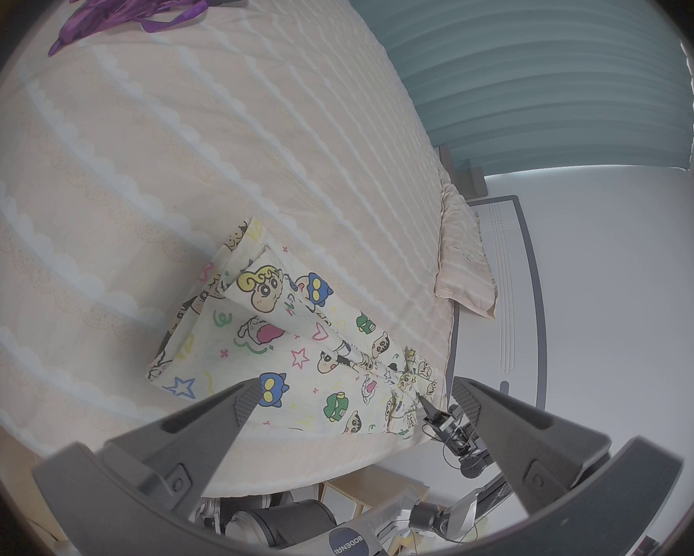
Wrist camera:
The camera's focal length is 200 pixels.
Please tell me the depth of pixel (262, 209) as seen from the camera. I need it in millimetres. Maybe 207 millimetres.
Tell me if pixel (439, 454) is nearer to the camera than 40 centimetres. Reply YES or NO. NO
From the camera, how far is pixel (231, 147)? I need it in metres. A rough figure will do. Around 0.18 metres.
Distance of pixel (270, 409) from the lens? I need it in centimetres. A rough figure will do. Estimated at 18 centimetres.
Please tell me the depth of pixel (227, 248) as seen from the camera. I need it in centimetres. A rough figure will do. Roughly 18 centimetres.
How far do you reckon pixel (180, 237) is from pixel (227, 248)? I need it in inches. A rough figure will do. About 2 inches.
